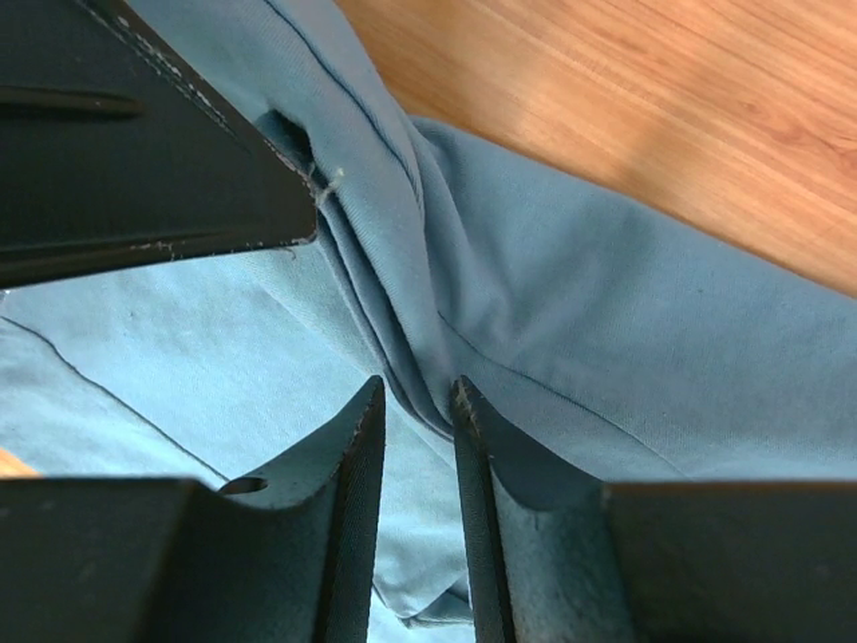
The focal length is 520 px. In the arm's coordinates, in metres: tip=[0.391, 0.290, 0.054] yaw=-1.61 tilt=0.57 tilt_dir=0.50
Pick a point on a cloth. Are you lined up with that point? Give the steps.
Cloth: pixel (656, 354)
Where the gripper would land: (423, 383)
Error right in the image ≈ 0.064 m
Error up in the image ≈ 0.010 m
Image right, in the arm's axes = (cos(yaw), sin(yaw)) = (cos(-1.61), sin(-1.61)) = (-0.039, -0.999)
Image up, in the arm's axes = (-sin(yaw), cos(yaw)) = (0.999, -0.039)
Move = error right × image right + error up × image up = 0.064 × (-0.039, -0.999) + 0.010 × (0.999, -0.039) = (0.007, -0.064) m
New position = tip + move = (0.391, 0.290) + (0.007, -0.064) = (0.398, 0.226) m
Length of the move = √(0.007² + (-0.064)²) = 0.064 m
Lined up (within 0.02 m)? 0.064 ≥ 0.02, so no
